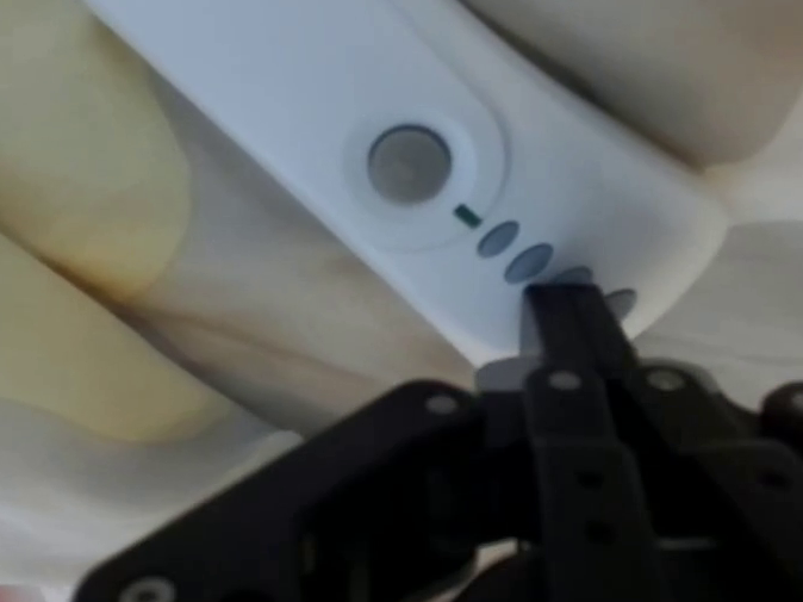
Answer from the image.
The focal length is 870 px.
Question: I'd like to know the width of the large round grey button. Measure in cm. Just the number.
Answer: 1.5

